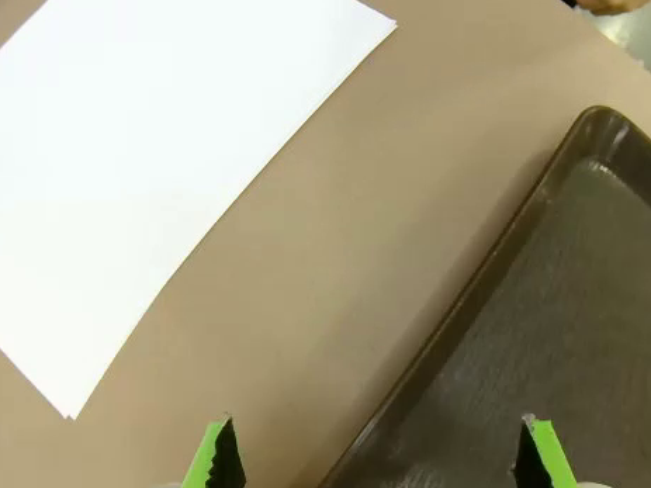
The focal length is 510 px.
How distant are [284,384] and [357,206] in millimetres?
99

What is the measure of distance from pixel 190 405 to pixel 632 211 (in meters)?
0.276

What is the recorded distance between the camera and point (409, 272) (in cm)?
25.9

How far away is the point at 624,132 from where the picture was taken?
0.262 meters

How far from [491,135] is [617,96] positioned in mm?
109

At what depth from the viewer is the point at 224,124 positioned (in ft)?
0.900

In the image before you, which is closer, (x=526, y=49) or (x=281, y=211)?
(x=281, y=211)

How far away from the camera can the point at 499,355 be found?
0.246 metres

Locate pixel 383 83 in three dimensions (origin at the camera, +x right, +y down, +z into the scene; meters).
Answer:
(0.032, -0.094, 0.286)

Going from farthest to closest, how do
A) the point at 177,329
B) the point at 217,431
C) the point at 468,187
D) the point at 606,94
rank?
the point at 606,94, the point at 468,187, the point at 177,329, the point at 217,431

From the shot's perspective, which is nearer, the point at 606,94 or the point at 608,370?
the point at 608,370

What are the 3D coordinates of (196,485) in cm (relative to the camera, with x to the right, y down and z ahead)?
(-3.1, 5.4, 10.4)

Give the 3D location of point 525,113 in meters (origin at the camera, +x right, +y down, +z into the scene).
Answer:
(0.120, -0.082, 0.287)

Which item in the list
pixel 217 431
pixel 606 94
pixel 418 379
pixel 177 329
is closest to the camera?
pixel 217 431

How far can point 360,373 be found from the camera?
0.805 feet

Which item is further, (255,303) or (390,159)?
(390,159)

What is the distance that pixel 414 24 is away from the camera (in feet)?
0.978

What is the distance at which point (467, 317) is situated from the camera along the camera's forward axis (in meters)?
0.239

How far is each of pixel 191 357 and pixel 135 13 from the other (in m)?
0.219

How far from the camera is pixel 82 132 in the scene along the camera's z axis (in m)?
0.270

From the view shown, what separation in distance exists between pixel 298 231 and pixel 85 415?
14.9 centimetres

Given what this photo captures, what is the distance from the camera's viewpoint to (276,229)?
0.857 feet

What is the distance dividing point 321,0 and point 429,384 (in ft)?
0.783
